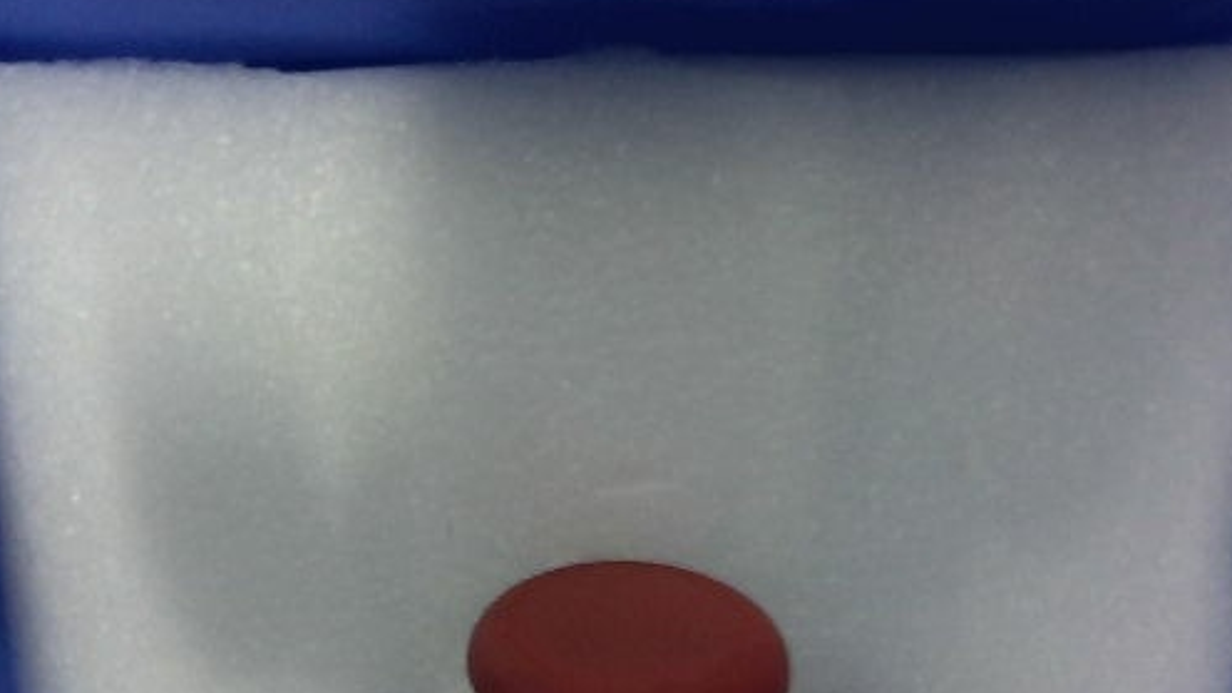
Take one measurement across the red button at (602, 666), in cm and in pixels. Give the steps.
Real span ≈ 3.6 cm
Edge pixels: (470, 666), (786, 666)
Span in the image = 786 − 470 = 316 px
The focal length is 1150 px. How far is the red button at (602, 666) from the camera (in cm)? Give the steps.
Distance = focal length × real span / span in the image = 1150 × 3.6 / 316 = 13.1 cm
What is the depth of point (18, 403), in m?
0.15
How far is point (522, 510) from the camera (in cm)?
15.6
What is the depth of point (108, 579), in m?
0.16
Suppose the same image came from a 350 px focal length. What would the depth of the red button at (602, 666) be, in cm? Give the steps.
Distance = focal length × real span / span in the image = 350 × 3.6 / 316 = 4.0 cm
